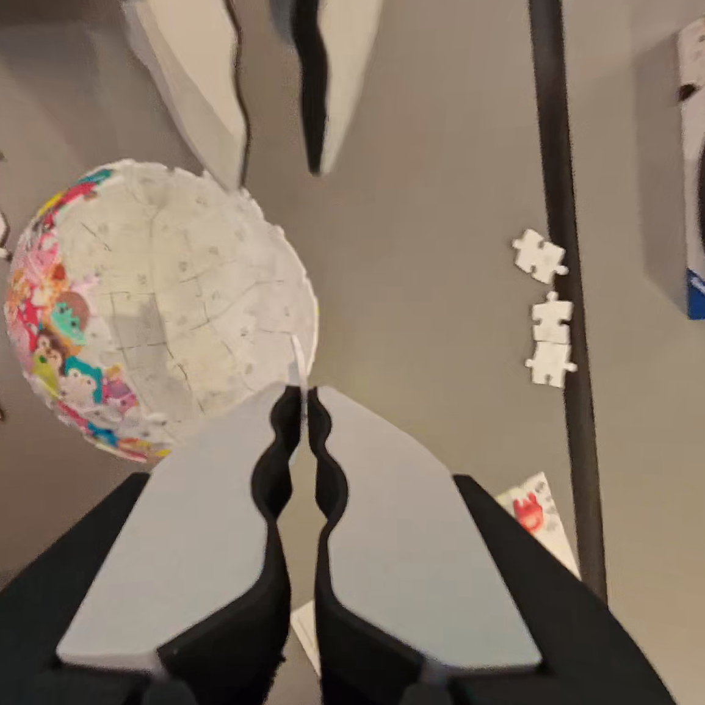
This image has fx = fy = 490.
Of the half-built puzzle ball near x=160, y=308 and the spot at pixel x=602, y=56, the one with the larger depth is the spot at pixel x=602, y=56.
The scene depth at the spot at pixel x=698, y=116 is 38.3 cm.
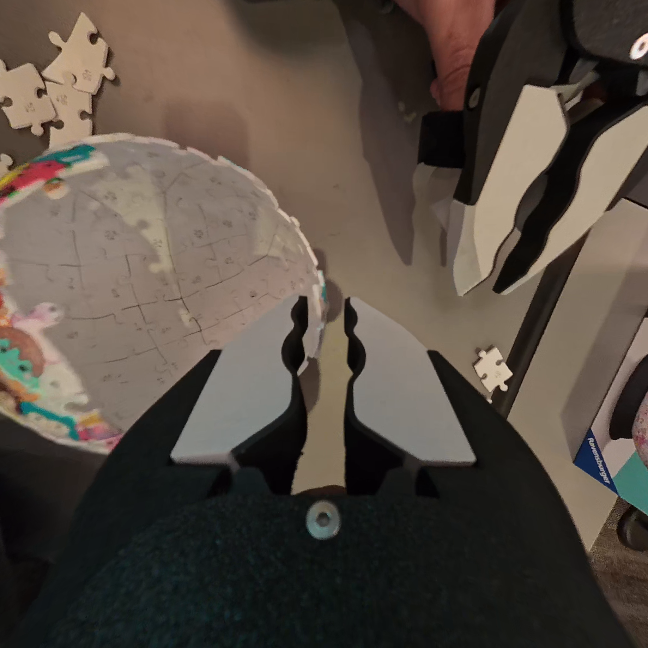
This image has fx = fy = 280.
Of the half-built puzzle ball near x=135, y=259 and the spot at pixel x=24, y=252, the one with the larger depth is the half-built puzzle ball near x=135, y=259.
The scene depth at the spot at pixel x=563, y=438 is 26.0 cm.
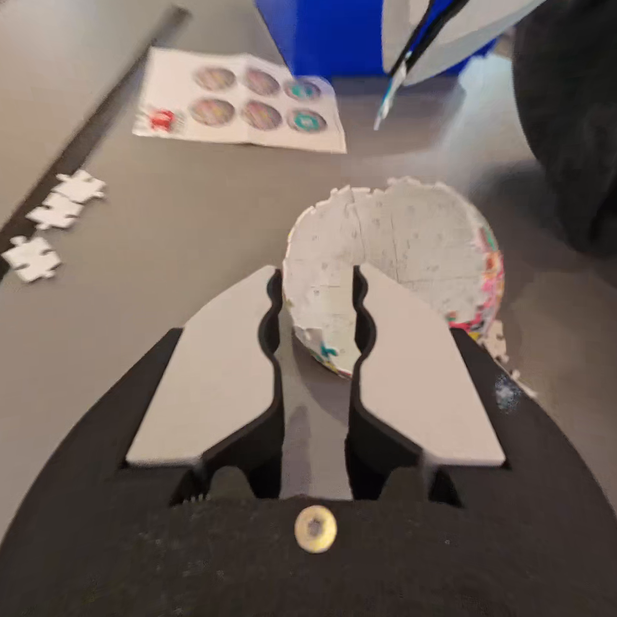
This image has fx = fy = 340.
Of the printed sheet near x=241, y=104 and the spot at pixel x=512, y=133, the one with the larger depth is the spot at pixel x=512, y=133.
The scene depth at the ball near x=393, y=261 is 19.8 cm.
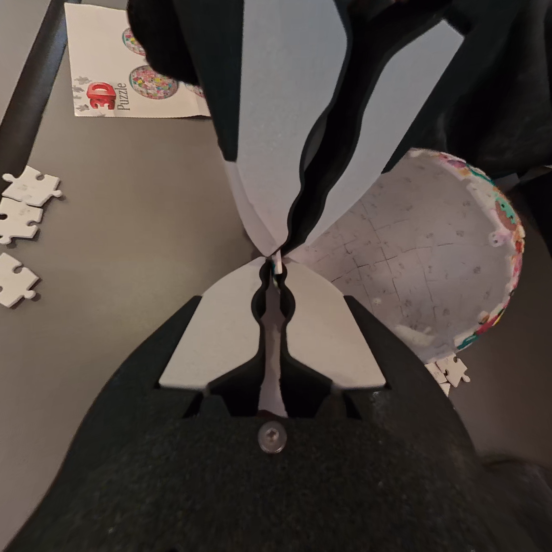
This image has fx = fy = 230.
Of the half-built puzzle ball near x=418, y=254 and the black bar near x=32, y=83, the one with the larger depth is the black bar.
The scene depth at the instruction sheet near x=98, y=59 is 22.6 cm.
